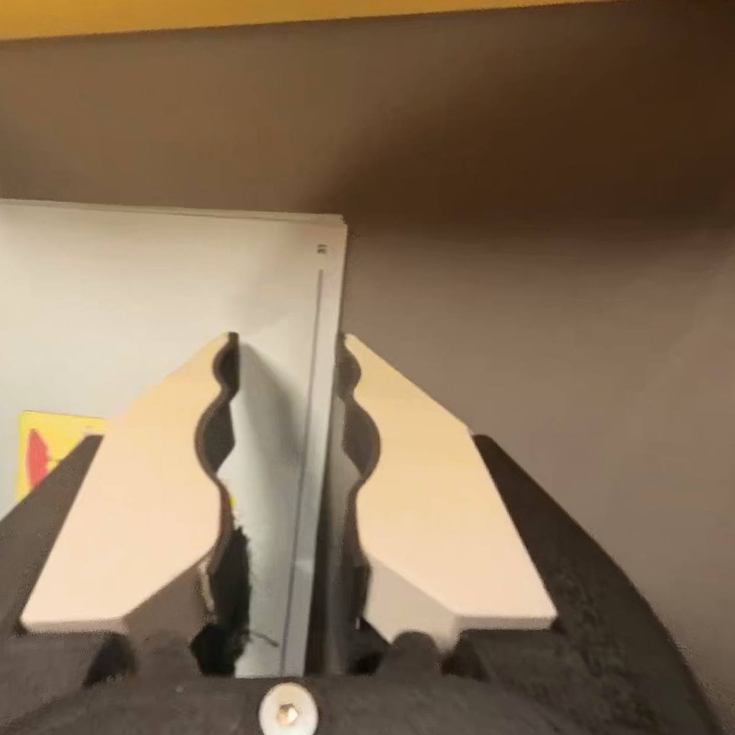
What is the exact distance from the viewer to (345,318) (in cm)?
15.5

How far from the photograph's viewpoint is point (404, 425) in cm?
9.9

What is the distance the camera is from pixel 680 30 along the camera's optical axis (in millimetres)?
153

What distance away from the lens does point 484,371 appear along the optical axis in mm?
158

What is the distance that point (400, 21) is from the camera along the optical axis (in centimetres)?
15.0

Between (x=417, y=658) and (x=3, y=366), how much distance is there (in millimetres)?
166

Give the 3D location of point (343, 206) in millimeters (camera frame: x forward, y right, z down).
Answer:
(152, -9, -49)

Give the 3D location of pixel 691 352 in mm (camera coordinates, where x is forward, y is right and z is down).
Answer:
(159, 93, -3)

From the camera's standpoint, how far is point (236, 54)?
0.486 feet

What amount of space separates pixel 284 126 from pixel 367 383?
3.57 inches

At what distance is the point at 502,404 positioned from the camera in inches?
6.24

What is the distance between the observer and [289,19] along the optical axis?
14.5cm

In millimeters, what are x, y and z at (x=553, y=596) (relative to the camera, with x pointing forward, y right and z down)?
(69, 25, 32)

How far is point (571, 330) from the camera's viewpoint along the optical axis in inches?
6.21

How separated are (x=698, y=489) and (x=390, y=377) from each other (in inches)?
4.36
